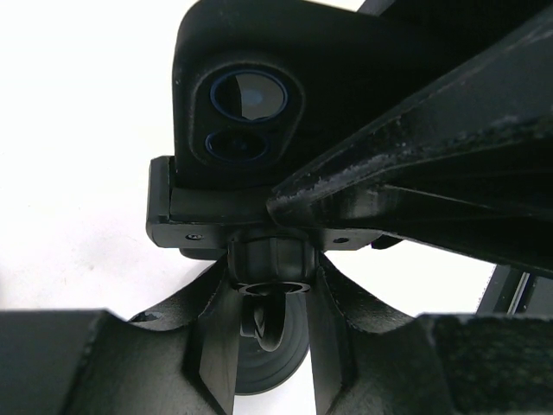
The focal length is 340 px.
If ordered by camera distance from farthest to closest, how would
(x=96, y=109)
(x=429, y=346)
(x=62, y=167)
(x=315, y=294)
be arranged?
(x=96, y=109) → (x=62, y=167) → (x=315, y=294) → (x=429, y=346)

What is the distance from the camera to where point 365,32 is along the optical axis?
0.215 ft

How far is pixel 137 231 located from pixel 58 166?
4.00 inches

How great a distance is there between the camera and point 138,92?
13.86 inches

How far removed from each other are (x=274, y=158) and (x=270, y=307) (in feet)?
0.177

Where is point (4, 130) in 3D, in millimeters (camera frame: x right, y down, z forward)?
(-263, -79, 322)

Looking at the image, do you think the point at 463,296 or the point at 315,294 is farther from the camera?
the point at 463,296

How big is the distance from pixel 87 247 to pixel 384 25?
0.304m

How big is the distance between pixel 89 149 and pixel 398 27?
332mm

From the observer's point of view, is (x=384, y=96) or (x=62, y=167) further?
(x=62, y=167)

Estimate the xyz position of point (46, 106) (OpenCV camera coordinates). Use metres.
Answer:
(-0.233, -0.106, 0.335)

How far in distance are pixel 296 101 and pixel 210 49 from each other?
0.021m

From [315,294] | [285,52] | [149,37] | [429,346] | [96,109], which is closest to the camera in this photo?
[429,346]

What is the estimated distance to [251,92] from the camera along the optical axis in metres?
0.070

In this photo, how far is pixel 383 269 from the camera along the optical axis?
318mm

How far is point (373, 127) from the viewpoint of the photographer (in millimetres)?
66

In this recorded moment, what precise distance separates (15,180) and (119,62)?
6.25 inches

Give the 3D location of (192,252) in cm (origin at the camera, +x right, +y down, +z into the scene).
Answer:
(-3.6, 1.7, 14.0)

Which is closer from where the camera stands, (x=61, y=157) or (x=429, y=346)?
(x=429, y=346)

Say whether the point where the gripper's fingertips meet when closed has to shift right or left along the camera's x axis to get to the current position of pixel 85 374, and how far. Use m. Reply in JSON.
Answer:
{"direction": "left", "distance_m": 0.016}

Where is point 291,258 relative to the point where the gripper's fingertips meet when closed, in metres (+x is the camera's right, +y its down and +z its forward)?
(0.006, -0.003, -0.043)

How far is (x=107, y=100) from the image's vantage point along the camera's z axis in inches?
13.59

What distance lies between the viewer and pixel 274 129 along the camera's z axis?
80mm

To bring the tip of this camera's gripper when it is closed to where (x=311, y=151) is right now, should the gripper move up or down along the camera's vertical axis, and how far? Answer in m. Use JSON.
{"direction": "up", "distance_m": 0.033}

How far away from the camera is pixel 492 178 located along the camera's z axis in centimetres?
6.7

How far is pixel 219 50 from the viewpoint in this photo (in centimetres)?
6.2

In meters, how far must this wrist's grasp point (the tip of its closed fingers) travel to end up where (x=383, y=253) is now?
0.202
